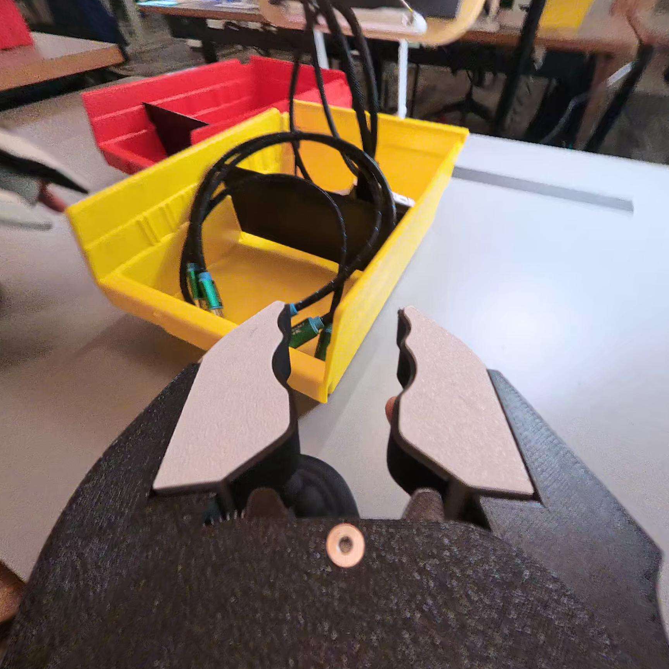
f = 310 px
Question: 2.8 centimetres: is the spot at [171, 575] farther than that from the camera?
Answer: Yes.

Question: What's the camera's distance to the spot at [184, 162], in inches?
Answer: Approximately 10.6 inches.

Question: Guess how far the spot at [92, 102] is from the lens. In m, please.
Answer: Approximately 0.387 metres.

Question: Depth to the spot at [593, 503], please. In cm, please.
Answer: Approximately 5.9 centimetres.

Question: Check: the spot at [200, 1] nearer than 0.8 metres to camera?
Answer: No.

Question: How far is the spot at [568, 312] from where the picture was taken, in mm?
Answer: Approximately 283 millimetres.

